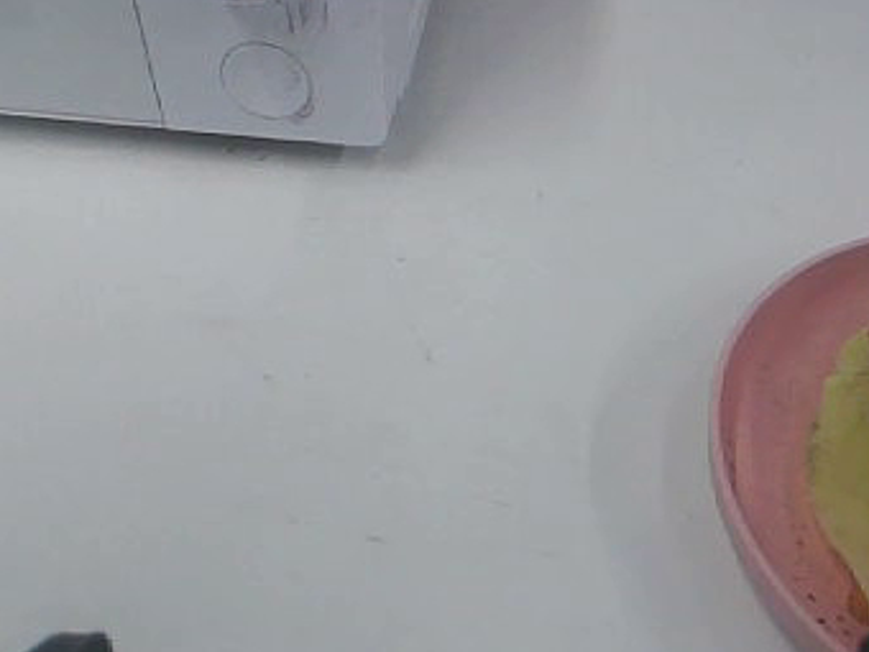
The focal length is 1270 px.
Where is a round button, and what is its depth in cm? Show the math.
Pixel: (264, 77)
Edges: (223, 80), (310, 80)
Span in the image = 310 - 223 = 87 px
Real span ≈ 3.5 cm
Depth = focal length * real span / span in the image = 1270 * 3.5 / 87 = 51.1 cm
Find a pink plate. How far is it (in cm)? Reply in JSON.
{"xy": [785, 341], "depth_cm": 45.4}
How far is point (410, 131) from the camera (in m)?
0.557
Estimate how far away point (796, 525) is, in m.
0.414
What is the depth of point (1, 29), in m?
0.501
